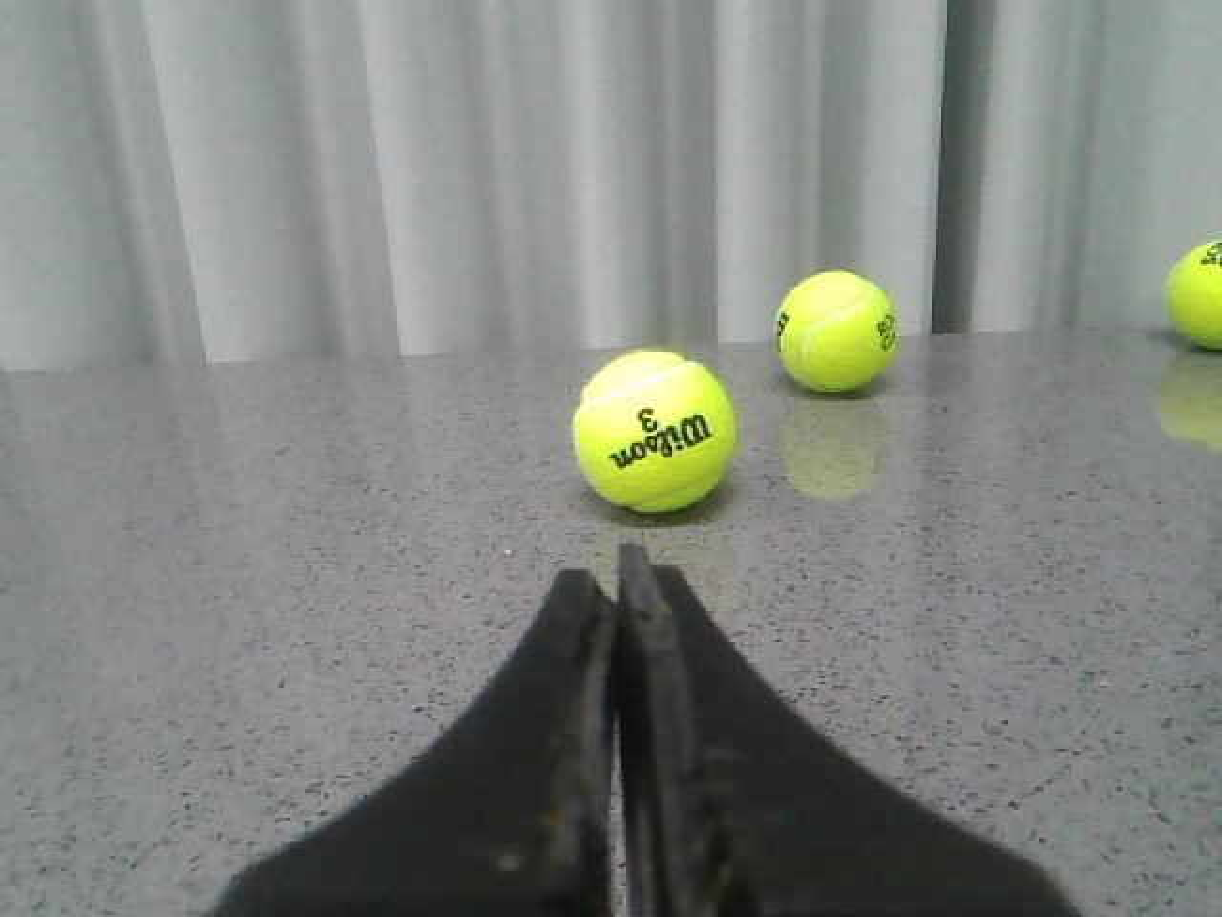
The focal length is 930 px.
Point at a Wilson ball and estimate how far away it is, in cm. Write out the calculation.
Position in the image: (653, 430)
Edges: (573, 431), (736, 431)
Apparent size = 736 - 573 = 163 px
Real size ≈ 6.6 cm
Distance from the camera = focal length * real size / apparent size = 930 * 6.6 / 163 = 37.7 cm
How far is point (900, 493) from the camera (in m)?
0.402
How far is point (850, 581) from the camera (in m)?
0.332
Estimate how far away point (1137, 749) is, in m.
0.242
